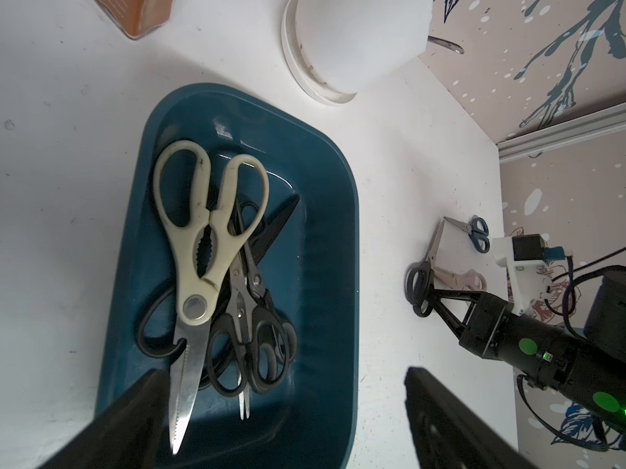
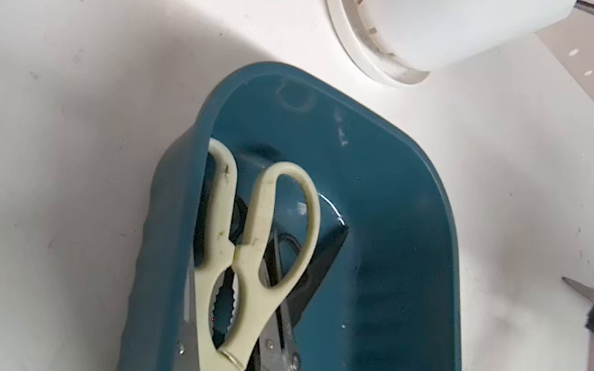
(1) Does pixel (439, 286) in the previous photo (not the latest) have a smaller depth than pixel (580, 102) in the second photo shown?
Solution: yes
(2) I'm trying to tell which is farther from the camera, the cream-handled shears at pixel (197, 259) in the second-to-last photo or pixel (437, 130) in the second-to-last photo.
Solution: pixel (437, 130) in the second-to-last photo
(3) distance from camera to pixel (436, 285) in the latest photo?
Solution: 260 millimeters
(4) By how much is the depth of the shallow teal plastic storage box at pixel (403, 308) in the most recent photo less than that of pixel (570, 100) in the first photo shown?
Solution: 404 millimeters
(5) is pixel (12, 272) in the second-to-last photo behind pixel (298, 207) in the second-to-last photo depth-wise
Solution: no
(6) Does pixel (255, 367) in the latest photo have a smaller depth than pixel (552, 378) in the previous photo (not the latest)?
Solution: yes
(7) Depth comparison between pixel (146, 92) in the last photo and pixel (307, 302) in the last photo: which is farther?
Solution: pixel (307, 302) in the last photo
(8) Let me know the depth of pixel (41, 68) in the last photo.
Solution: 192 millimeters
